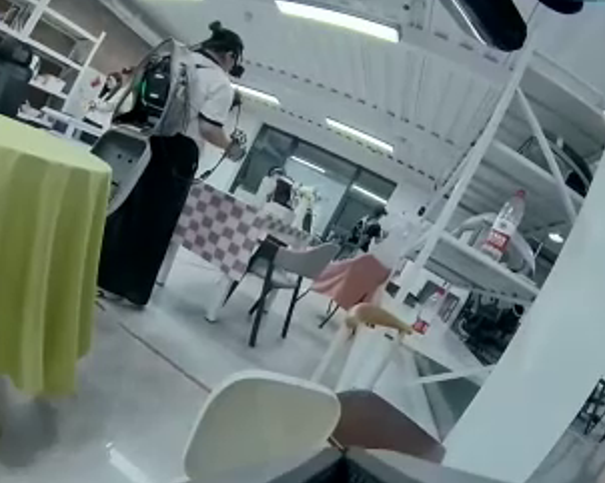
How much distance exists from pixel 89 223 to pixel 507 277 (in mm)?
1325

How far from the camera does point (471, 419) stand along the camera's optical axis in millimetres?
855

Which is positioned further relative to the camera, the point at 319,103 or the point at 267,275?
the point at 319,103

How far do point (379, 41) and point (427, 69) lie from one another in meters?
0.589

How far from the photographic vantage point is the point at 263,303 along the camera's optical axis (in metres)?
1.811

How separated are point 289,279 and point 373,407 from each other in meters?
1.299

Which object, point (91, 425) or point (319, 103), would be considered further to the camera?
point (319, 103)

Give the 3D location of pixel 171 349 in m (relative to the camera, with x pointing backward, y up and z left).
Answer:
(-1.345, -0.500, 0.644)

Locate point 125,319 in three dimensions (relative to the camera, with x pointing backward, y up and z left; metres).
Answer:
(-1.396, -0.363, 0.905)

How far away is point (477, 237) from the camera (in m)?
1.250

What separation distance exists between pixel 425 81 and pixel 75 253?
371.3cm

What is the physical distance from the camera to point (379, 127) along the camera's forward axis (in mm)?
4553

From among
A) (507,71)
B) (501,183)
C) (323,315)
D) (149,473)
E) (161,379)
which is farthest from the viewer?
(323,315)

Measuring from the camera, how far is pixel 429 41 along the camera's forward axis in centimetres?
243.5

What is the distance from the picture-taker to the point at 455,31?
223.4 cm

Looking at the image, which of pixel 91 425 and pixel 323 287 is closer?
pixel 91 425

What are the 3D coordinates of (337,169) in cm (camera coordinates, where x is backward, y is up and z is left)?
(-504.9, 121.4, -56.9)

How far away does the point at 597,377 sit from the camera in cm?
61.1

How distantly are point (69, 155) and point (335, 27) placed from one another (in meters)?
3.396

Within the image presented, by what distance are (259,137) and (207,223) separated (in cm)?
397.5

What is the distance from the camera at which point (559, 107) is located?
108.2 cm

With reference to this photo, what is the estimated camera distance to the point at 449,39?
236.8cm

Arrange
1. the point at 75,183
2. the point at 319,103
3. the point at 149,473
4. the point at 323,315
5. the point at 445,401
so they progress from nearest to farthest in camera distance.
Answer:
the point at 75,183, the point at 149,473, the point at 445,401, the point at 323,315, the point at 319,103
